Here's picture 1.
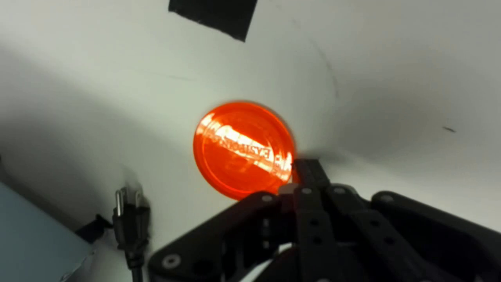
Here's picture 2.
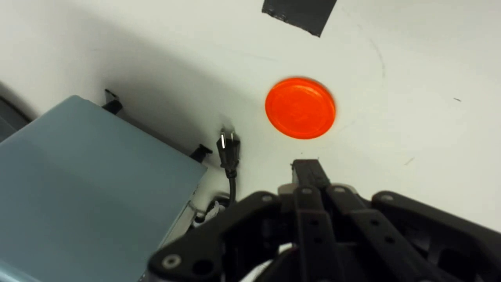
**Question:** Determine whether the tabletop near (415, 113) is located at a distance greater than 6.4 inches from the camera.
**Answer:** yes

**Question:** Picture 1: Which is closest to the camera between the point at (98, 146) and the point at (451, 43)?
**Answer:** point at (451, 43)

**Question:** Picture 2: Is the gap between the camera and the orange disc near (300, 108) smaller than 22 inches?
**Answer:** yes

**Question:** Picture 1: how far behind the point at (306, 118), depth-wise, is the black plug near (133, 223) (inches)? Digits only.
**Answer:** 1.7

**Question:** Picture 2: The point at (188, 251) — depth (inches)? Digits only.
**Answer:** 3.6

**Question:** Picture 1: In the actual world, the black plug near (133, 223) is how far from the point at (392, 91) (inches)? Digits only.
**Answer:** 7.5

